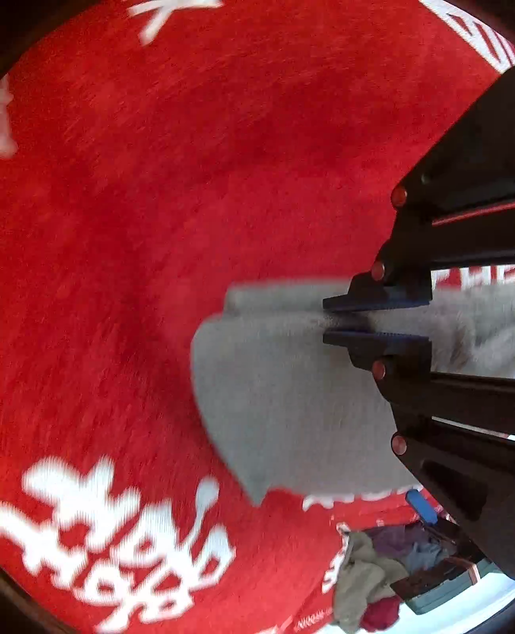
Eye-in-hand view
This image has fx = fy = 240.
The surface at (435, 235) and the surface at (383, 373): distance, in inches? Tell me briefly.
Estimated: 1.9 in.
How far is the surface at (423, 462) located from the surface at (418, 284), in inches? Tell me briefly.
Estimated: 2.3 in.
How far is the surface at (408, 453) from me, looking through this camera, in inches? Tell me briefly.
Its depth is about 2.5 in.
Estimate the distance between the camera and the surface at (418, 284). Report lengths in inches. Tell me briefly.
It's about 2.8 in away.
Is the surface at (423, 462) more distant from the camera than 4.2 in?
no
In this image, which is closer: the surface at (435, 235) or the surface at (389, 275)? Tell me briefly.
The surface at (435, 235), by the look of it.
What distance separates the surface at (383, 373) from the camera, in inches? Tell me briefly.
I'd say 3.0 in.
